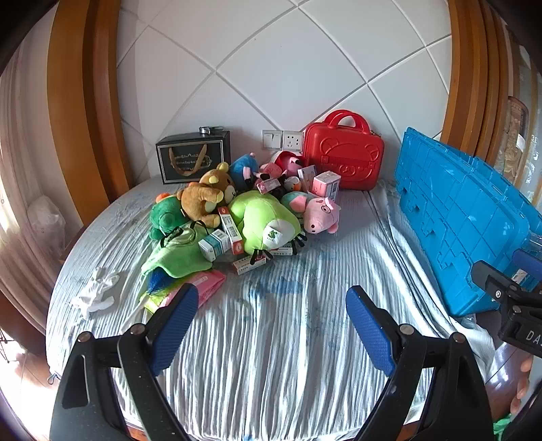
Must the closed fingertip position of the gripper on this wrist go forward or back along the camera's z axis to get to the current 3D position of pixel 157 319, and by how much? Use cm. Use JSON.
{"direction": "back", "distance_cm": 5.5}

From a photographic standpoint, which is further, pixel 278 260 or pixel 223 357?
pixel 278 260

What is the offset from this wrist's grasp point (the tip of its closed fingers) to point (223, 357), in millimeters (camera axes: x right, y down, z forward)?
(-79, 182, 169)

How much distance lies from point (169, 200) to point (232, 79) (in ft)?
1.731

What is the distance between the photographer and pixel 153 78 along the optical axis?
0.579 meters

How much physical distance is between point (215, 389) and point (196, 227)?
0.347m

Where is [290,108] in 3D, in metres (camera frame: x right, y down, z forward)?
(0.079, -0.469, 0.709)

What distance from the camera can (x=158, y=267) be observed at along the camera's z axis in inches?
13.60

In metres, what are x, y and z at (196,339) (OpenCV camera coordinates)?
(-0.132, 0.198, 0.320)

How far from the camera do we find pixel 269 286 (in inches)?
16.72

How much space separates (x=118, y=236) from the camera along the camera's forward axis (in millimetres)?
516

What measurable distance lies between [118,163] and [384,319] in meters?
0.994

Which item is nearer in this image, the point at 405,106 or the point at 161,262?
the point at 161,262

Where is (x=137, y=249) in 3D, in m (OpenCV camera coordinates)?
(-0.361, 0.056, 0.482)

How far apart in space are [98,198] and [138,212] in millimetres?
396

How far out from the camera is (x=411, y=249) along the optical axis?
500mm

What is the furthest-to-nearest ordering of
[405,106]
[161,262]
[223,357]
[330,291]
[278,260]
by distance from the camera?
[405,106], [278,260], [330,291], [161,262], [223,357]

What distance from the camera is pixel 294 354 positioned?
309 millimetres

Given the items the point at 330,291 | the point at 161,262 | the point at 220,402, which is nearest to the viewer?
the point at 220,402

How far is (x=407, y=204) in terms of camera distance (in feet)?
1.821

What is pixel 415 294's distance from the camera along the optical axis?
0.379 metres

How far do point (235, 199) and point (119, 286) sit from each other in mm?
369

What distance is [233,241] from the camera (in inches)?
16.57

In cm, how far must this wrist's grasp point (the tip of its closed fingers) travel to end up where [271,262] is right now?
34.8

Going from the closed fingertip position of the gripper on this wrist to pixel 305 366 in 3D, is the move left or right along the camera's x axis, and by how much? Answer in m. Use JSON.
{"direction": "right", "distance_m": 0.059}

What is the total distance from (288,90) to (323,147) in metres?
0.273
